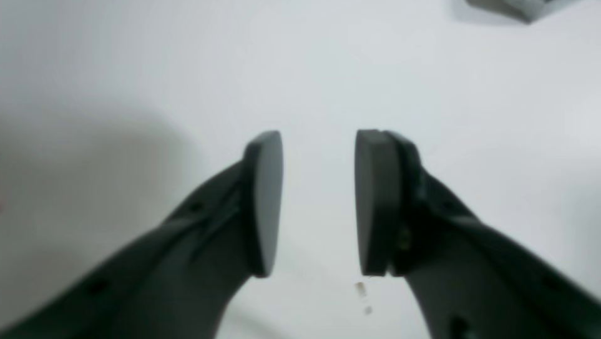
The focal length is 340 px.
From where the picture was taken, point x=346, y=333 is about 0.24 metres away.
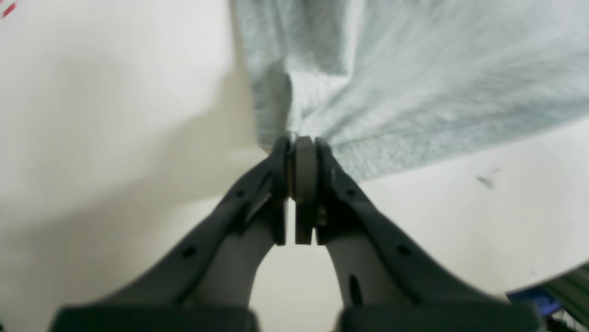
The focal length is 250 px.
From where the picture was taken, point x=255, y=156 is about 0.19 metres away.
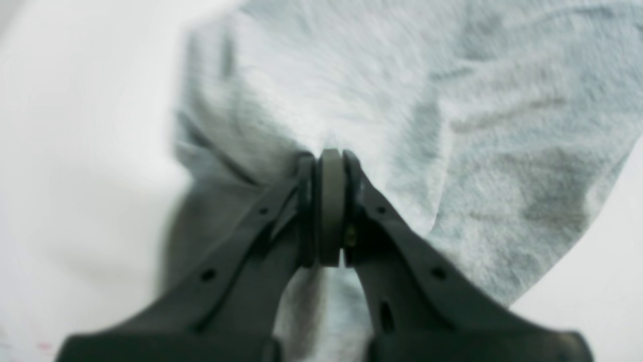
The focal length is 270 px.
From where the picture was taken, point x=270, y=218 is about 0.08 metres away.
